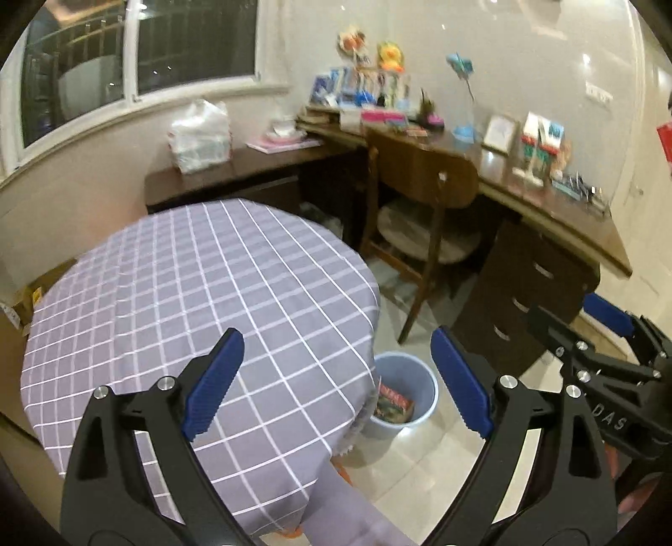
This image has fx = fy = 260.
Looking through the camera, pixel (365,449) is about 70.6 cm away.
Looking through the camera, pixel (452,345) is about 9.7 cm away.
Looking through the camera, pixel (410,66) is about 131.3 cm away.
Looking through the camera, pixel (455,332) is about 102.8 cm away.
Looking through the camera, pixel (185,408) is about 6.3 cm away.
